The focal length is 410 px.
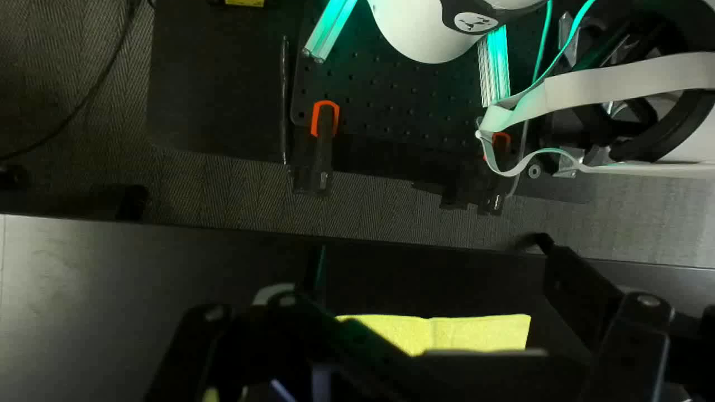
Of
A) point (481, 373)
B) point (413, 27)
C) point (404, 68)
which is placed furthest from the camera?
point (404, 68)

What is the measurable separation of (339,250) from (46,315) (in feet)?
1.258

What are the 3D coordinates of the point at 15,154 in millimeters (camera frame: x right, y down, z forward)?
(-972, -138, 1159)

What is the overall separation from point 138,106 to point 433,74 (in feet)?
3.413

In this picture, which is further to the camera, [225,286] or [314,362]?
[225,286]

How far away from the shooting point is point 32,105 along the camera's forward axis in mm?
1155

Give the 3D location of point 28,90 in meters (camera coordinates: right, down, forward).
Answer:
(-0.926, -0.316, 1.148)

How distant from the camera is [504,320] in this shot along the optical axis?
0.703 metres

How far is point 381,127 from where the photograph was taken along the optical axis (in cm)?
51.5

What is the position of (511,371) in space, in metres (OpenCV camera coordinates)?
(0.033, 0.037, 0.090)

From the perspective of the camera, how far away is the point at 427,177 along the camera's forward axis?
53.8 cm

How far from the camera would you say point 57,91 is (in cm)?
116.6

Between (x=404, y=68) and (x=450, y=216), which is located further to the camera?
(x=450, y=216)

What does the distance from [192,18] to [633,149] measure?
1.672 ft

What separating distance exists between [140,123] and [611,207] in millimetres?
1707

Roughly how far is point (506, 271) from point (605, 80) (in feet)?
1.315

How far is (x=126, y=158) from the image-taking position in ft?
4.059

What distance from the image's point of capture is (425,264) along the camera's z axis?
2.133ft

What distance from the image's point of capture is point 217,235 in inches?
22.13

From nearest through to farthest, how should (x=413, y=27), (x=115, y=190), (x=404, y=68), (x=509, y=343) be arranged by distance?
(x=413, y=27) < (x=404, y=68) < (x=509, y=343) < (x=115, y=190)

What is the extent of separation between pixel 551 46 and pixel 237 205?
1060mm

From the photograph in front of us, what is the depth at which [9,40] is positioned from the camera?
1.121 m

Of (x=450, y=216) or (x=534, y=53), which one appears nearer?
(x=534, y=53)
